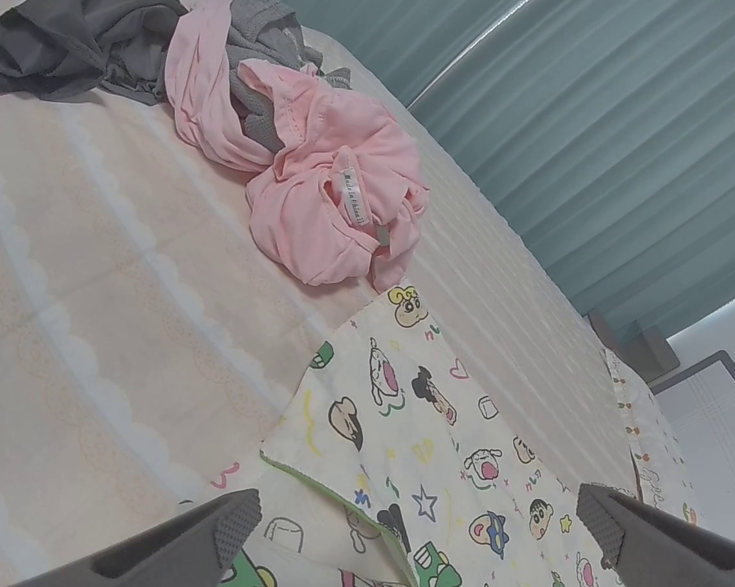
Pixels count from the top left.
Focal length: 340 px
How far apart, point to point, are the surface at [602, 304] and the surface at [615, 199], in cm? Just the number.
52.1
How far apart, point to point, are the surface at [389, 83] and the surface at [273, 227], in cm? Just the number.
137.7
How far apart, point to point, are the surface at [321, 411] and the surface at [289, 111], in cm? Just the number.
24.1
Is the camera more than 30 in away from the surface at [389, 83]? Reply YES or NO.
YES
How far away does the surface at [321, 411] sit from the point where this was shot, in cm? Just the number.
21.1
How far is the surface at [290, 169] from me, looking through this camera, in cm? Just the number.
28.7
